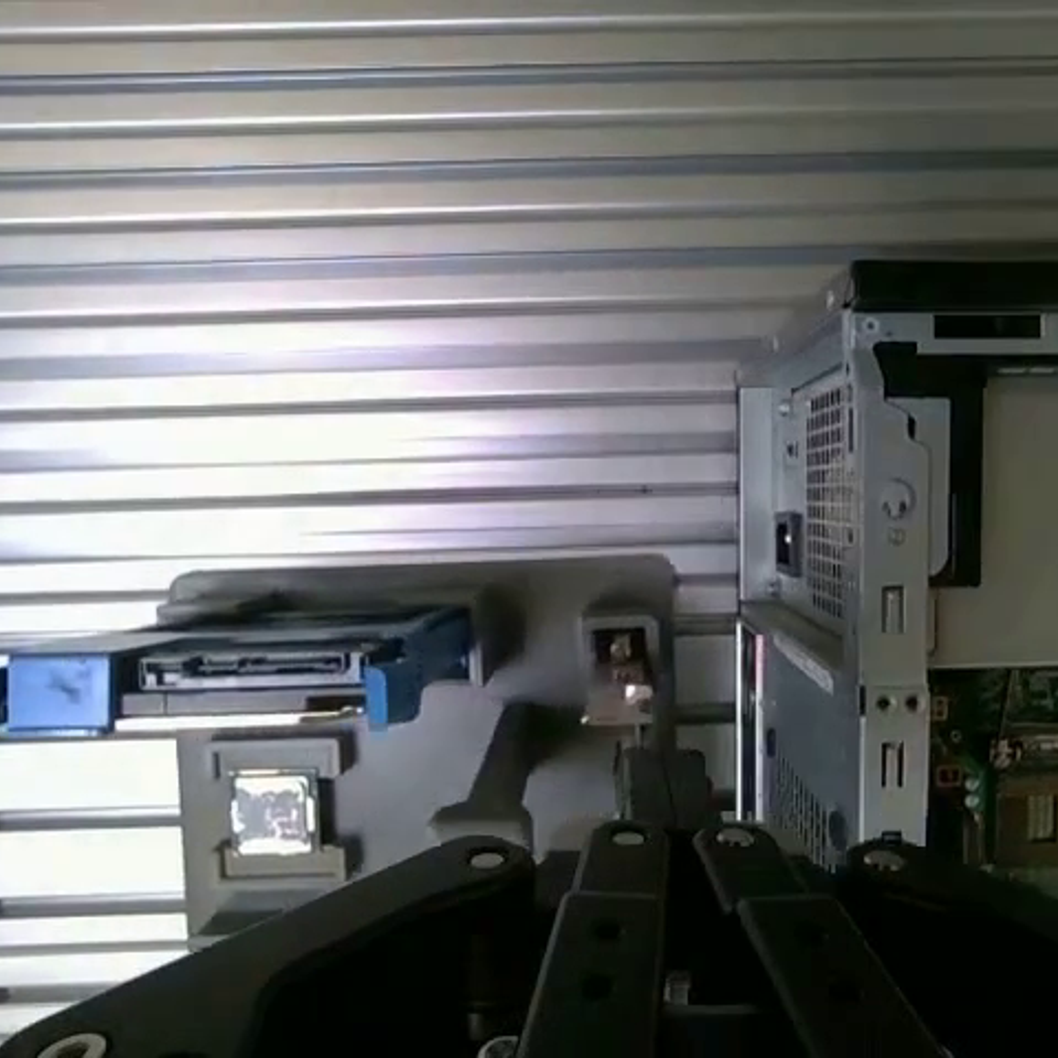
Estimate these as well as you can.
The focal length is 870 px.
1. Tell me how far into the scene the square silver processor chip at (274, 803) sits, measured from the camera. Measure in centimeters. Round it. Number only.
36
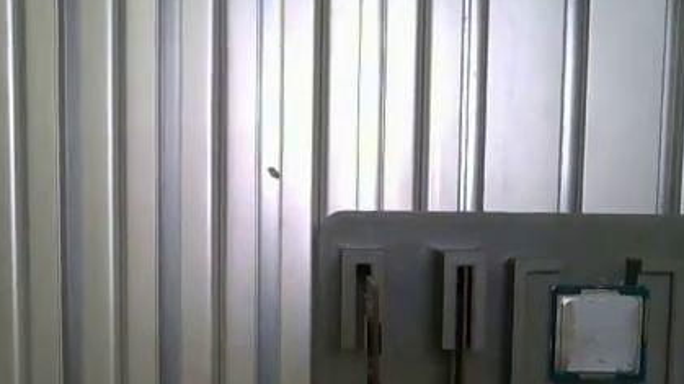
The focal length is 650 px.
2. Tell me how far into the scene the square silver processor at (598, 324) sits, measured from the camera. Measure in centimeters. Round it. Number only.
24
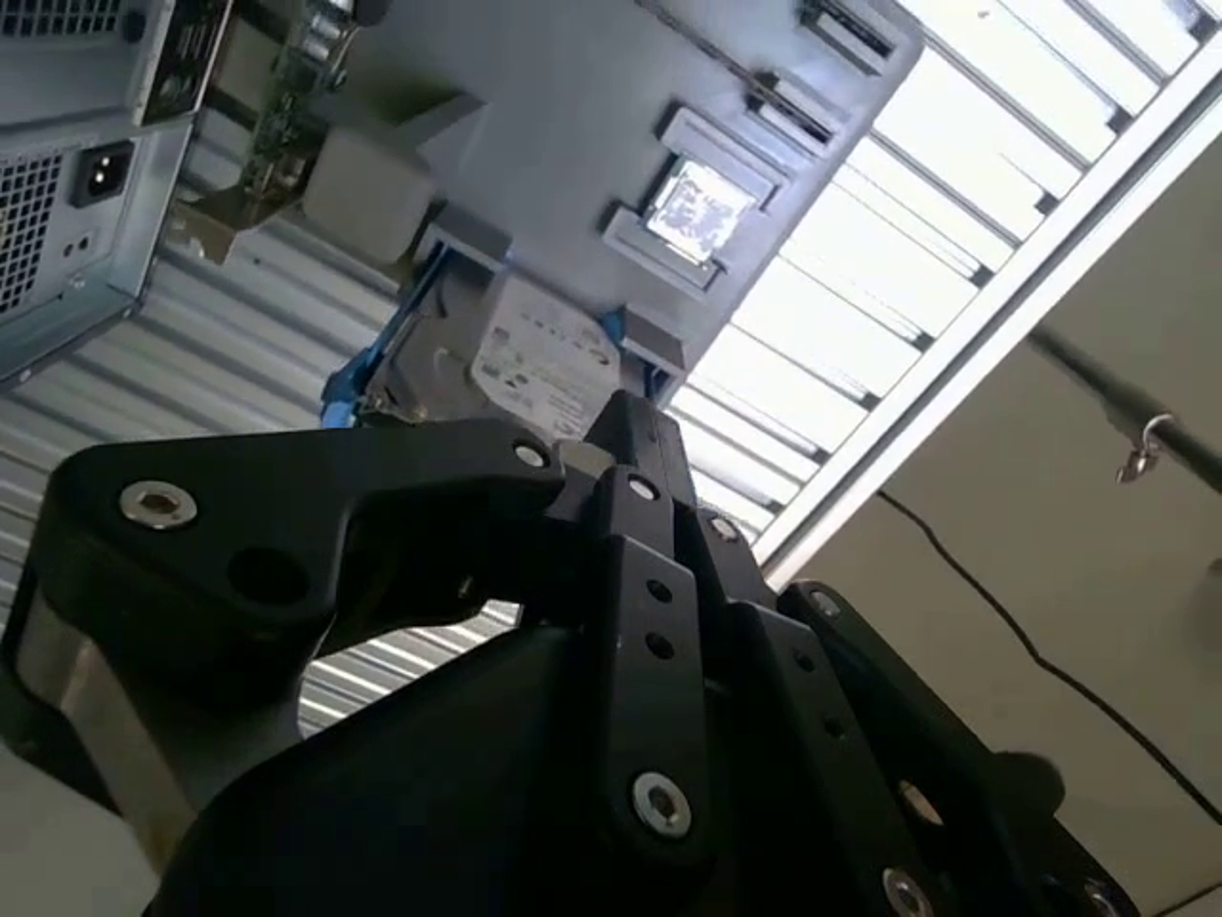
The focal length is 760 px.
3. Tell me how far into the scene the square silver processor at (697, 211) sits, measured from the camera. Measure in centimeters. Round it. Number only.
32
